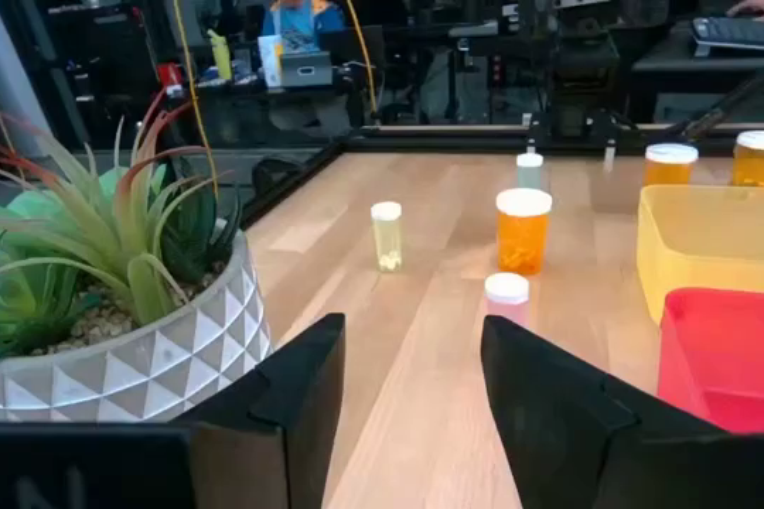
For the jaws to reach the red bin @ (x=743, y=338), they need to travel 7.8 inches to the right, 2.9 inches down and 5.1 inches forward.
Measured from the fingertips, the white cap @ (x=507, y=287) is 7.6 inches away.
